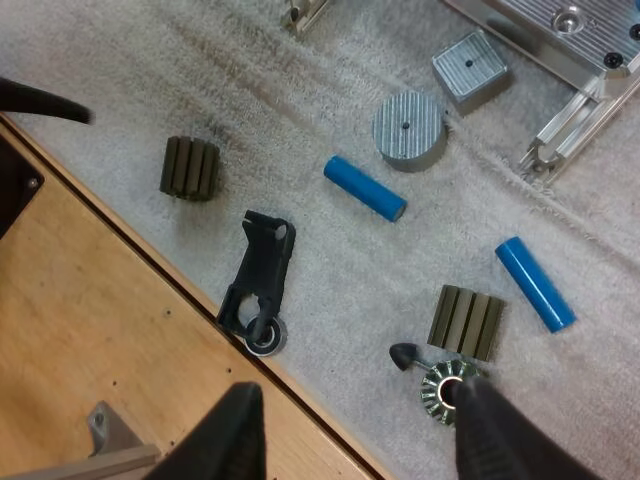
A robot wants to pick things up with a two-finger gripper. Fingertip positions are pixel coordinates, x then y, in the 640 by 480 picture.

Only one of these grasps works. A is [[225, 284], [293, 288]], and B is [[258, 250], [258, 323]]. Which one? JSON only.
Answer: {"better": "A", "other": "too_narrow"}

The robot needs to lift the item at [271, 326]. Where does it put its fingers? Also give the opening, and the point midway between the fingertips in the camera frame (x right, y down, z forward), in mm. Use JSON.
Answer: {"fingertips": [[226, 276], [296, 290]], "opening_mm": 59, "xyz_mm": [-50, 25, 457]}

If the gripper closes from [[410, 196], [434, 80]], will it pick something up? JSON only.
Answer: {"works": false, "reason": "blocked"}

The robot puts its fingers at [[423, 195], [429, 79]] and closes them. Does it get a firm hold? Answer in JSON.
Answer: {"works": false, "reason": "blocked"}

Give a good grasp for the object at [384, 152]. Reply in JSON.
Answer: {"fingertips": [[370, 101], [454, 174]]}

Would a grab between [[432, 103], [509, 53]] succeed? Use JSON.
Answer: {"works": false, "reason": "blocked"}

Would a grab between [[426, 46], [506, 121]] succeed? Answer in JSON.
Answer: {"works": true}

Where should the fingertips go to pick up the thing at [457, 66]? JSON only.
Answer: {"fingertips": [[425, 52], [517, 107]]}

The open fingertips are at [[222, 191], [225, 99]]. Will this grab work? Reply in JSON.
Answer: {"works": false, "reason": "slips"}

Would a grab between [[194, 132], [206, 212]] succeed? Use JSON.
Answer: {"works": true}

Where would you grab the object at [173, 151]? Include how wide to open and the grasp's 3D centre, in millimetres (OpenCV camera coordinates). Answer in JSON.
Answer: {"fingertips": [[180, 131], [212, 217]], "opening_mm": 82, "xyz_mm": [-104, -61, 486]}

